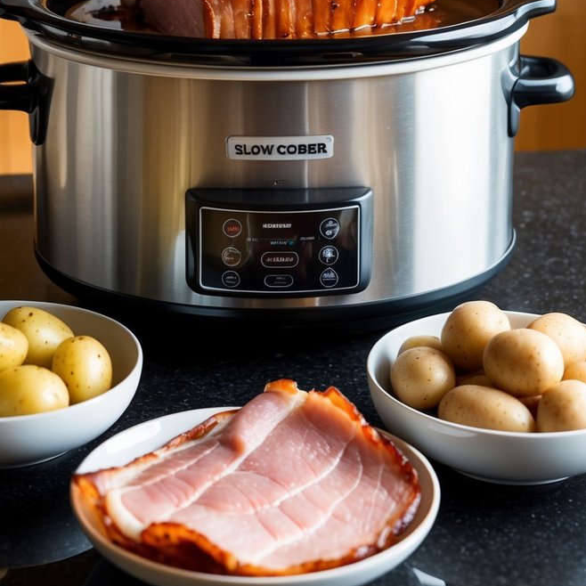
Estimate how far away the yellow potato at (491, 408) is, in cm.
80.1
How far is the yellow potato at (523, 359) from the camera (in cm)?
80.8
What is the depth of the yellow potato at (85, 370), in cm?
83.7
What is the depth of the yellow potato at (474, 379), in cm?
84.4
